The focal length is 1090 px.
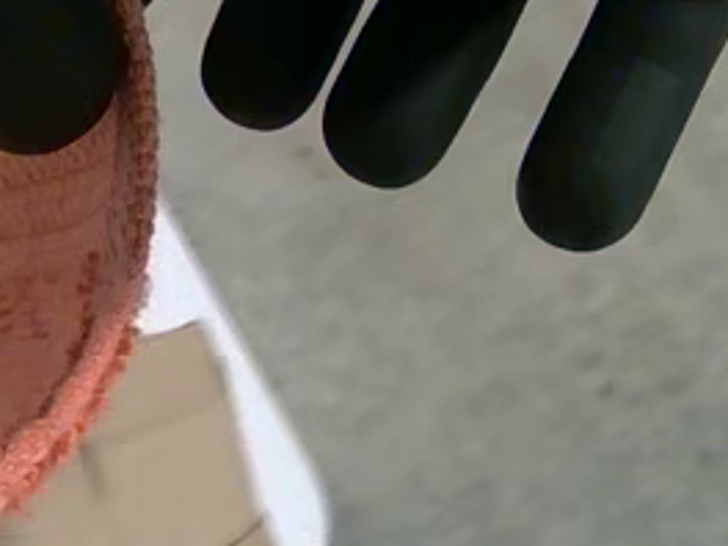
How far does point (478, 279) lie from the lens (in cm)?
73.0

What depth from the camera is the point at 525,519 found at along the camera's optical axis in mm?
769

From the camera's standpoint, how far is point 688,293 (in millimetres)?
706

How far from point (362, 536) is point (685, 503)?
0.724ft

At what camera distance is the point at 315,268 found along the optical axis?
750 millimetres

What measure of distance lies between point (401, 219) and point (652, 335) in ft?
0.575

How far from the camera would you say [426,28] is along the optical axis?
13.1cm

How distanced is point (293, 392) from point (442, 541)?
0.484 feet

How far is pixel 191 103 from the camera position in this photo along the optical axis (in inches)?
28.98

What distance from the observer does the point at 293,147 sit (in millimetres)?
731

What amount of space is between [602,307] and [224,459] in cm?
30.8

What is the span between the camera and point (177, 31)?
0.724 metres

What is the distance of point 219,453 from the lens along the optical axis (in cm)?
50.7

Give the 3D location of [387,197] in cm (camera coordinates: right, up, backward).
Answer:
(1.4, 5.1, -72.7)

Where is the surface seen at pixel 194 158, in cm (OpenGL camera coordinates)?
(-11.8, 8.0, -74.6)

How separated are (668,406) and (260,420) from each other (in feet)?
0.873

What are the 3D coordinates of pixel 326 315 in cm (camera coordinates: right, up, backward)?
(-2.7, -2.9, -75.8)
